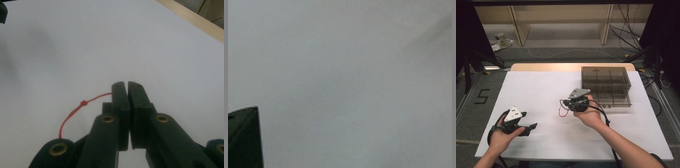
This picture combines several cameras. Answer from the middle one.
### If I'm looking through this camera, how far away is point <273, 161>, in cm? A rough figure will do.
17

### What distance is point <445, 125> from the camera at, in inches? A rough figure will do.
7

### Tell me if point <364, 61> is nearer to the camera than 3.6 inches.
no

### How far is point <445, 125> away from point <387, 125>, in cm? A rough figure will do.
3

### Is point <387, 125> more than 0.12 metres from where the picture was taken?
yes

